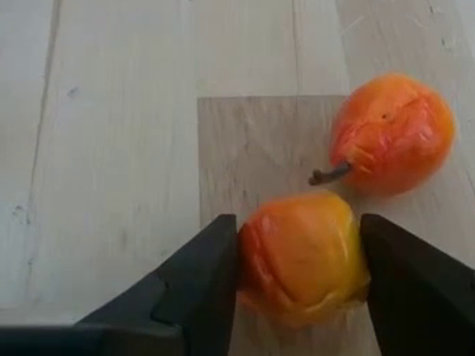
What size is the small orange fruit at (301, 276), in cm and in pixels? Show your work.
Actual span ≈ 2.5 cm
Edge pixels: (284, 199), (312, 323)
Span in the image = √((312 − 284)² + (323 − 199)²) = 127 px
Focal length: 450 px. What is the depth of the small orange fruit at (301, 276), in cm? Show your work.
Depth = focal length × actual span ÷ span in the image = 450 × 2.5 ÷ 127 = 8.9 cm
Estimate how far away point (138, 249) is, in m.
0.113
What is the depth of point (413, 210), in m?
0.125
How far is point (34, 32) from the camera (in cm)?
13.3
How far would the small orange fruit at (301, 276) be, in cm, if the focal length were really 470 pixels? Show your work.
Depth = focal length × actual span ÷ span in the image = 470 × 2.5 ÷ 127 = 9.3 cm
